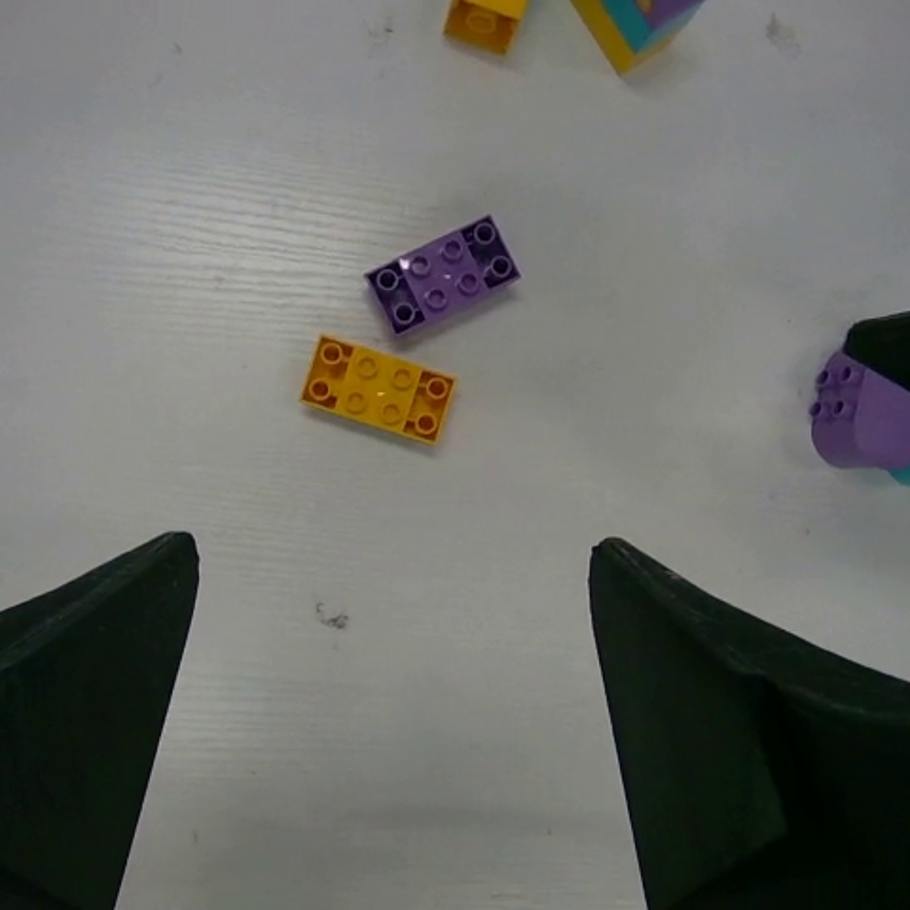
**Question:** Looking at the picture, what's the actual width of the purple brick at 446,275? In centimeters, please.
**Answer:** 3.2 cm

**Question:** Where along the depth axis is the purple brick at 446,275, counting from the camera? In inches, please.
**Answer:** 12.7 in

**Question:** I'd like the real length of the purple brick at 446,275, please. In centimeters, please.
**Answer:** 6.0 cm

